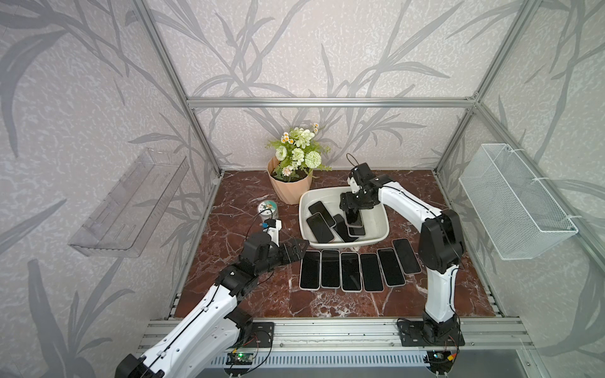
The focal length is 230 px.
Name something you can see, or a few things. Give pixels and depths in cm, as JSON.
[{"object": "phone pink case in box", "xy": [372, 282], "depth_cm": 85.4}, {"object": "phone with pink case", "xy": [310, 262], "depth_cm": 90.1}, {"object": "phone with cream case", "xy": [350, 266], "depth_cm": 88.6}, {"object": "large phone grey case", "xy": [389, 263], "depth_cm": 89.6}, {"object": "large phone pink case", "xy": [322, 233], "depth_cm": 96.6}, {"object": "dark phone back of box", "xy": [318, 207], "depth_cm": 107.3}]
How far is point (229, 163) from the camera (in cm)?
123.7
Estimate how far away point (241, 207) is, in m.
1.079
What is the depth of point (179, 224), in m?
0.951
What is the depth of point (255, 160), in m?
1.226
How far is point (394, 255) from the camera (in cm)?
92.1
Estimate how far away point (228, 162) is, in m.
1.234
